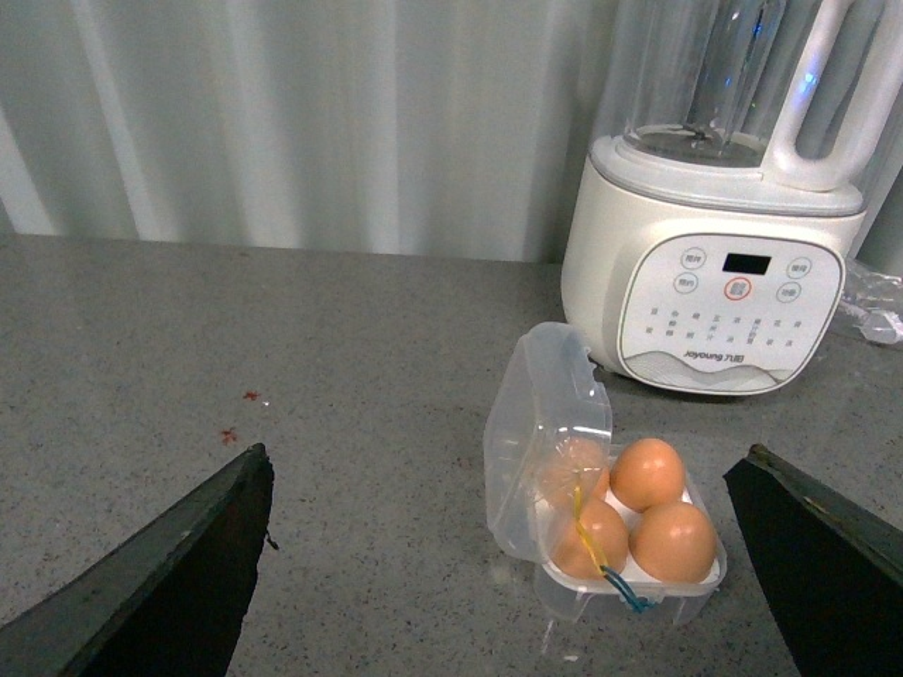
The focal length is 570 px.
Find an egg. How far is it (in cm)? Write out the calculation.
Pixel: (672, 539)
Endpoints: (629, 539), (714, 543)
Apparent size = sqrt((714 - 629)**2 + (543 - 539)**2) = 85 px
Physical size ~ 4.1 cm
Distance from the camera = focal length * physical size / apparent size = 570 * 4.1 / 85 = 27.5 cm
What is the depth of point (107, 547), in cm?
32.0
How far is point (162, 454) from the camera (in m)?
0.386
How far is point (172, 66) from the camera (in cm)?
58.9
